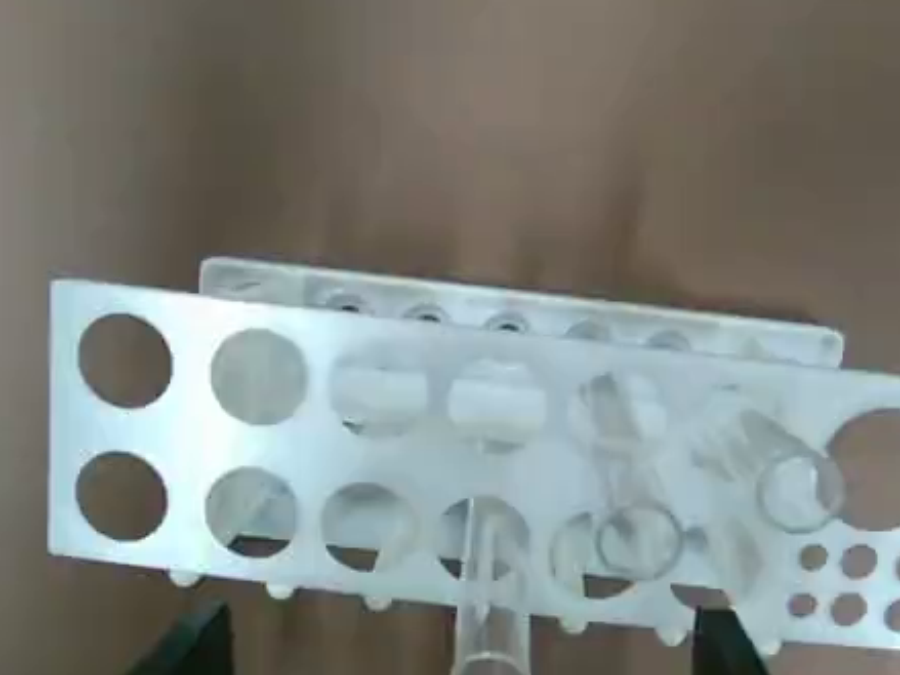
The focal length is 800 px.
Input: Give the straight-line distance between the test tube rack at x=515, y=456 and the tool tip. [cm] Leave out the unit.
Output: 4.2
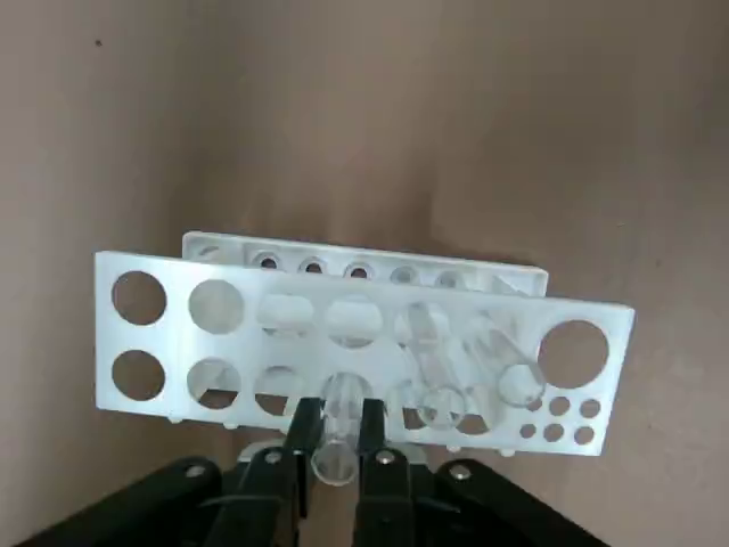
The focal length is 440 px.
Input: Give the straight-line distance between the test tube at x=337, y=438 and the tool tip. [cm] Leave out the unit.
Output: 2.5
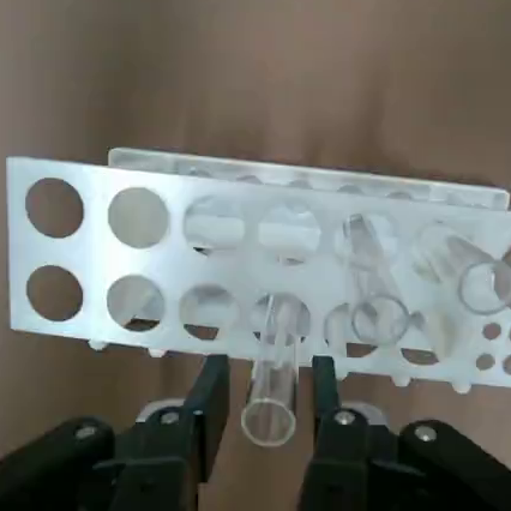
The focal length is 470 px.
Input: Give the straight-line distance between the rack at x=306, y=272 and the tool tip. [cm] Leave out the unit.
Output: 4.0
